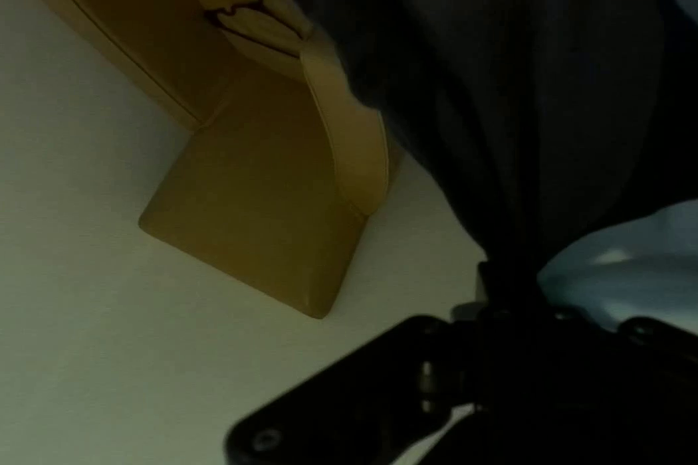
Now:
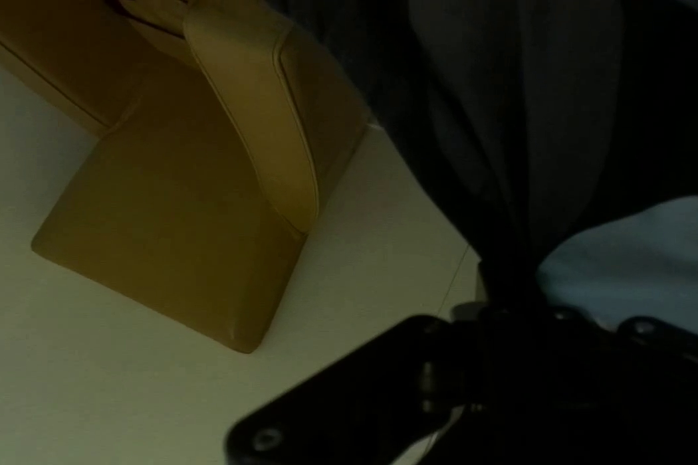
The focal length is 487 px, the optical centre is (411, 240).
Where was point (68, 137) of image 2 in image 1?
[166, 131]
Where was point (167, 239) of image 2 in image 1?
[252, 219]
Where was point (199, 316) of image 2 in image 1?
[278, 286]
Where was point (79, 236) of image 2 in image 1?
[178, 215]
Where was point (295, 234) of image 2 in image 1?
[359, 216]
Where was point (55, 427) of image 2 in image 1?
[160, 376]
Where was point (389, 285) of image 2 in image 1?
[441, 262]
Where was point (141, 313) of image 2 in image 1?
[228, 283]
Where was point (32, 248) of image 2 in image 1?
[139, 225]
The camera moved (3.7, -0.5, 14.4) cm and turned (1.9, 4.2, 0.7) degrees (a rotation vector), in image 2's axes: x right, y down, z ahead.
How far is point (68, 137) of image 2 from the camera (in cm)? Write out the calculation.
In image 1: (166, 131)
Lens distortion: small
Without the rotation = (166, 131) rotated by (-1.9, -4.2, -0.7) degrees = (120, 147)
Shift in x = 120 - 68 = 52 px
Pixels from centre = 120 - 411 = -291 px
Depth = (focal length * move right - pixels from centre * move ahead) / shift = (487 * 3.7 - (-291) * 14.4) / 52 = (1801.9 - (-4190.4)) / 52 = 5992.3 / 52 = 115.2 cm
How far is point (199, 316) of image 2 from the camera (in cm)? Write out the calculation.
In image 1: (278, 286)
Lens distortion: small
Without the rotation = (278, 286) rotated by (-1.9, -4.2, -0.7) degrees = (239, 306)
Shift in x = 239 - 199 = 40 px
Pixels from centre = 239 - 411 = -172 px
Depth = (focal length * move right - pixels from centre * move ahead) / shift = (487 * 3.7 - (-172) * 14.4) / 40 = (1801.9 - (-2476.8)) / 40 = 4278.7 / 40 = 107.0 cm
